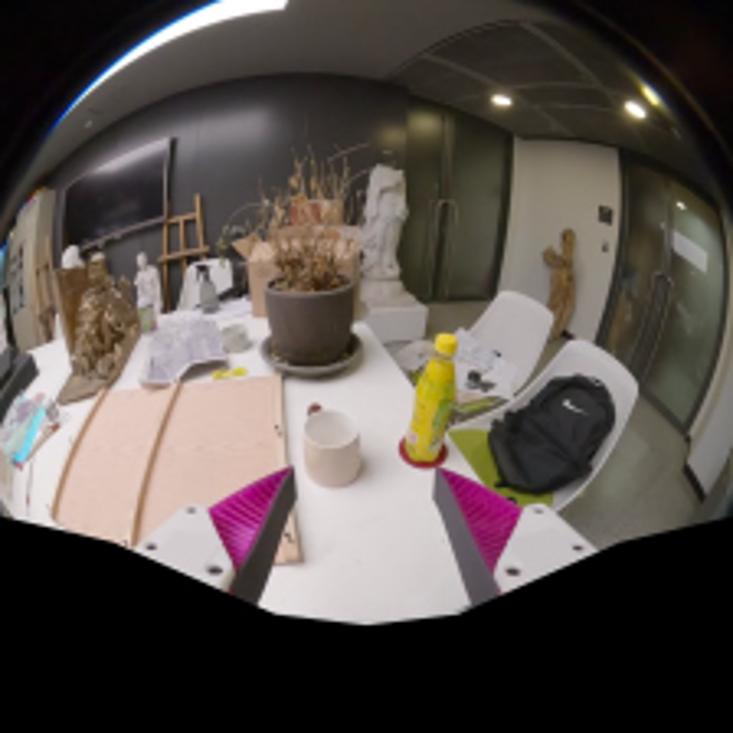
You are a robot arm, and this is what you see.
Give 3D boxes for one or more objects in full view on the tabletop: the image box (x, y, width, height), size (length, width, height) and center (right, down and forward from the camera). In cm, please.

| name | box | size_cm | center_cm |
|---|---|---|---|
| white ceramic mug | [304, 406, 56, 82] | [9.2, 8.4, 9.1] | [-5.5, 13.2, 43.6] |

